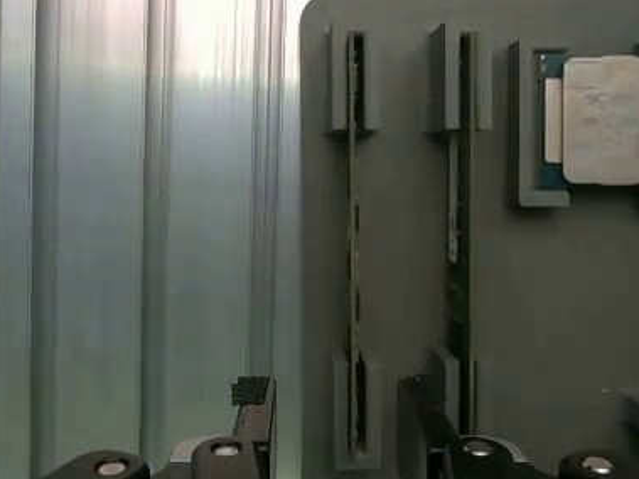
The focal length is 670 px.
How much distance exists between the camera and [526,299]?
240 millimetres

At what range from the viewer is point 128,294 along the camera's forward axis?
24.0 centimetres

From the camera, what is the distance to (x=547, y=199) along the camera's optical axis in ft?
0.74

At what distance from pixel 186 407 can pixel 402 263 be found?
0.09m

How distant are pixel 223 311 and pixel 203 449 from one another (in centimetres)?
13.2

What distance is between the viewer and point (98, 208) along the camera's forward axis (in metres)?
0.24

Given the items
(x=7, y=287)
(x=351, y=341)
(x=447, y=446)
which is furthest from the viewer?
(x=7, y=287)

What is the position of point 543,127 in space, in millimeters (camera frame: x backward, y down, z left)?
(-225, -38, -76)

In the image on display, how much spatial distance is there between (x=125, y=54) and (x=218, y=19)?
36mm

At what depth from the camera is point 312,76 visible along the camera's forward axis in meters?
0.23

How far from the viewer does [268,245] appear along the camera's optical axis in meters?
0.24

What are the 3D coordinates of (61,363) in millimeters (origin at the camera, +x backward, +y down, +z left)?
(-241, 45, 94)

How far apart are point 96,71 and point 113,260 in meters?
0.07

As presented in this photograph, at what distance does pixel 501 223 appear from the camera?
0.777 ft

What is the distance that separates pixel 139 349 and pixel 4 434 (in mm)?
58

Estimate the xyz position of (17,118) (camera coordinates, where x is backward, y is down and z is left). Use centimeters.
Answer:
(-23.2, -4.3, 10.8)

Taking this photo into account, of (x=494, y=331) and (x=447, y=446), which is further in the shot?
(x=494, y=331)

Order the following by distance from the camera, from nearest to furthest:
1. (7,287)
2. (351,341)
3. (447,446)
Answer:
(447,446)
(351,341)
(7,287)

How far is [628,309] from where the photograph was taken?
0.797 ft

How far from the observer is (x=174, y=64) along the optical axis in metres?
0.23

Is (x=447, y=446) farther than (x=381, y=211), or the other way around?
(x=381, y=211)

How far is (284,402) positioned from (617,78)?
0.16 metres
